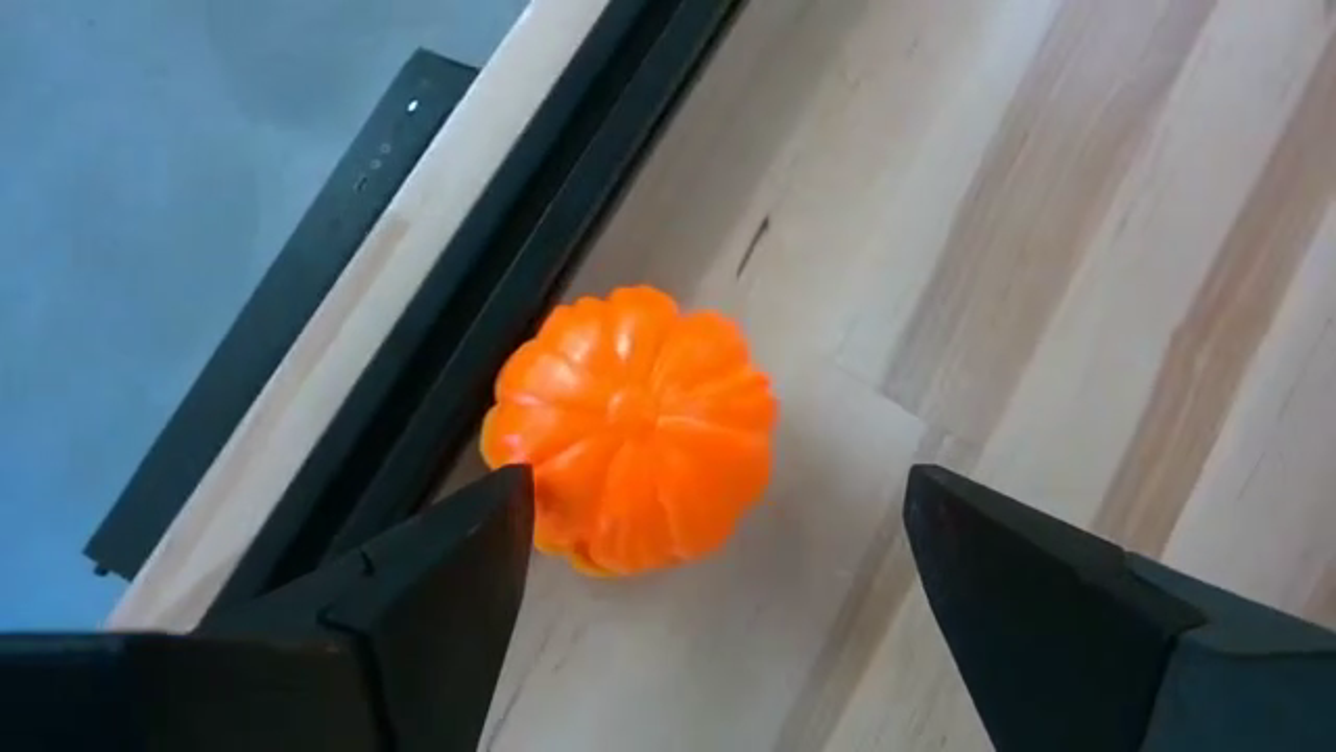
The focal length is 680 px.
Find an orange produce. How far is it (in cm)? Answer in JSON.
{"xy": [637, 410], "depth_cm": 11.3}
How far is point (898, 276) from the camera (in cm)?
14.5
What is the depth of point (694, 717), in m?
0.135
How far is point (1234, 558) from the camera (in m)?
0.140
